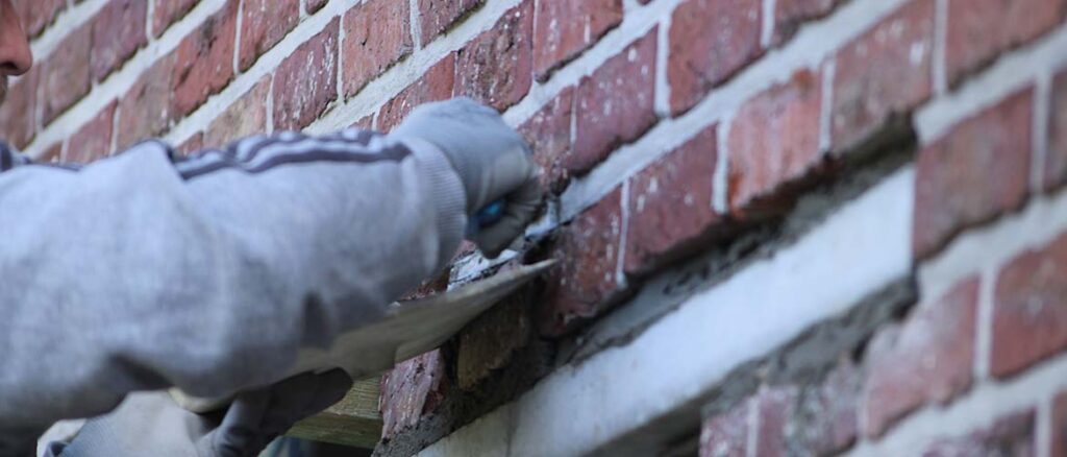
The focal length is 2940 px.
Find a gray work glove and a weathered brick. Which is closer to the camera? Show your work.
Gray work glove: at (482, 165), depth: about 199.2 cm
Weathered brick: at (970, 170), depth: about 172.6 cm
Depths: 172.6 < 199.2
Closer to the camera: weathered brick
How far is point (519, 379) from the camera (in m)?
2.157
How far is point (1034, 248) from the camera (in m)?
1.678
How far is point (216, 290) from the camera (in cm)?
181.5
